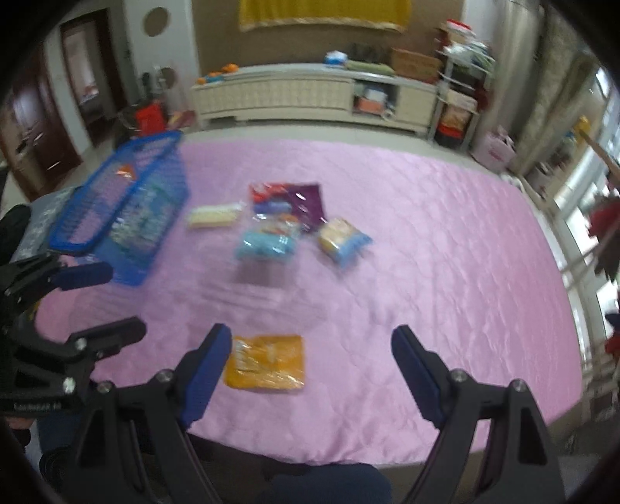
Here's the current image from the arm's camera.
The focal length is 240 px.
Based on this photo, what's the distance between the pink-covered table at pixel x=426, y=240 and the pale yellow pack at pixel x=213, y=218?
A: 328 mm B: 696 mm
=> A: 328 mm
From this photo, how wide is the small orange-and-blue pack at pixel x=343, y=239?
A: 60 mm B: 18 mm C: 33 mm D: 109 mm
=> A: 60 mm
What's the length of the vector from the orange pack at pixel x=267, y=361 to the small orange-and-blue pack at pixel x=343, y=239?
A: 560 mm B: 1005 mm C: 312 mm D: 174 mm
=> D: 174 mm
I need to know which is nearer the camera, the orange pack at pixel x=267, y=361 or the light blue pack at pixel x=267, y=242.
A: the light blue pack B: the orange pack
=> B: the orange pack
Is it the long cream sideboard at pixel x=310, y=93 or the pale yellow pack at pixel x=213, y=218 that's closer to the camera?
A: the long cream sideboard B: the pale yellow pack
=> B: the pale yellow pack
